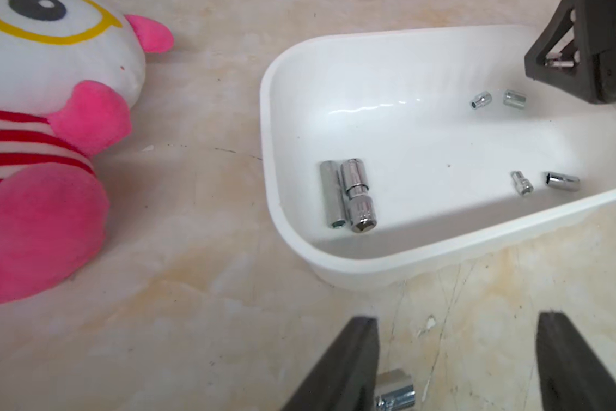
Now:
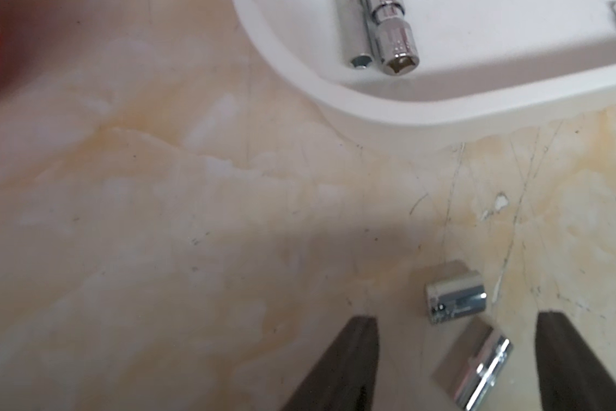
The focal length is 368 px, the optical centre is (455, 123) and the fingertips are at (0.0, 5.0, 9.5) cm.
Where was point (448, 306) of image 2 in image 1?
[388, 402]
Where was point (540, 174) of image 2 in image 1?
[459, 300]
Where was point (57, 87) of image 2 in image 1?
[127, 253]
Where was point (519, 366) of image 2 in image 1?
out of view
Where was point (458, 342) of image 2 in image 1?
out of view
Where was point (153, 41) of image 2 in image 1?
[195, 217]
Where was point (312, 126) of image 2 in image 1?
[300, 273]
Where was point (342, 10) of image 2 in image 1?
[326, 189]
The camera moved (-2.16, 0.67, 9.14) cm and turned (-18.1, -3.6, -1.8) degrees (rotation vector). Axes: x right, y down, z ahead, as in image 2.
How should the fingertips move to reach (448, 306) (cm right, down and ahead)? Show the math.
In image 1: (388, 402)
Lens distortion: small, but non-square pixels can throw off triangulation
Depth ≈ 12.9 cm
Right of the camera ≈ -0.2 cm
Down from the camera ≈ 6.0 cm
Offset = (right, down, depth) − fingertips = (-0.2, 6.0, 12.9) − (0.0, 5.0, 9.5) = (-0.2, 1.0, 3.4) cm
Would closing now pinch that exact spot? no
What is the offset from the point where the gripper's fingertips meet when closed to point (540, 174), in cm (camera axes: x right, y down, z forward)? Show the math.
In image 1: (459, 300)
Lens distortion: small
Corrected for the turn = (459, 300) rotated by (18.1, 3.6, 1.8) degrees = (478, 173)
Shift in x = 478 − 540 = -62 px
Pixels from centre = 478 − 455 = 23 px
Depth = (focal length × move right − pixels from centre × move ahead) ÷ shift = (368 × (-2.16) − 23 × 9.14) ÷ (-62) = (-794.88 − 210.22) ÷ (-62) = -1005.1 ÷ (-62) = 16.2 cm
Right of the camera = (x − centre x) × depth ÷ focal length = (540 − 455) × 16.2 ÷ 368 = 3.7 cm
Down from the camera = (y − centre y) × depth ÷ focal length = (174 − 123) × 16.2 ÷ 368 = 2.2 cm
Offset = (right, down, depth) − fingertips = (3.7, 2.2, 16.2) − (0.0, 5.0, 9.5) = (3.7, -2.8, 6.7) cm
Would closing now pinch that exact spot? no
